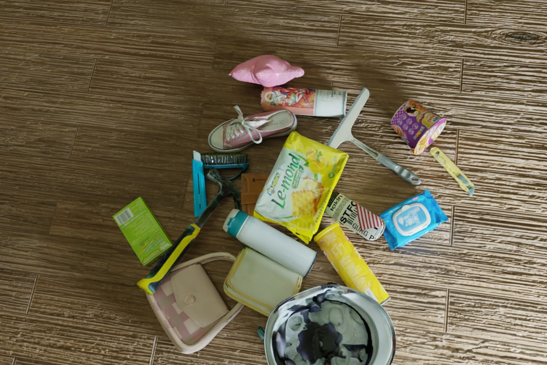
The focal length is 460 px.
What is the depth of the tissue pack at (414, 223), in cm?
110.5
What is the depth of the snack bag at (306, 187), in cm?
111.0
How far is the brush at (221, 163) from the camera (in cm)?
117.2
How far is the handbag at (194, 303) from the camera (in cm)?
108.9
